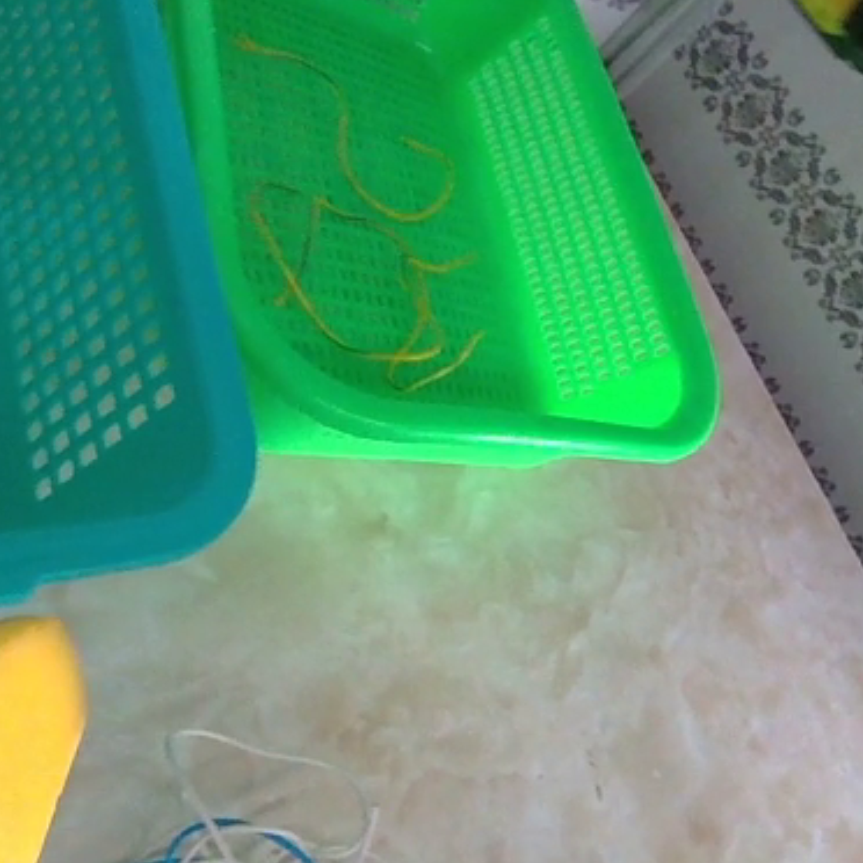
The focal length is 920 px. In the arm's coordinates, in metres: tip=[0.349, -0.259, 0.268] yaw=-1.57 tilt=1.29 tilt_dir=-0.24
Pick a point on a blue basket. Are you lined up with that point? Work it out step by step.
Blue basket: pixel (24, 411)
Going straight down, the gripper lands: below the picture
Offset right in the picture ≈ -0.036 m
Offset up in the picture ≈ 0.152 m
Picture right, in the arm's axes = (cos(yaw), sin(yaw)) = (cos(-1.57), sin(-1.57)) = (0.001, -1.000)
Picture up, in the arm's axes = (-sin(yaw), cos(yaw)) = (1.000, 0.001)
Move = offset right × picture right + offset up × picture up = -0.036 × (0.001, -1.000) + 0.152 × (1.000, 0.001) = (0.152, 0.036) m
Goal = tip + move = (0.349, -0.259) + (0.152, 0.036) = (0.501, -0.223) m
Distance to move = √(0.152² + 0.036²) = 0.156 m
Lined up (within 0.02 m)? 0.156 ≥ 0.02, so no
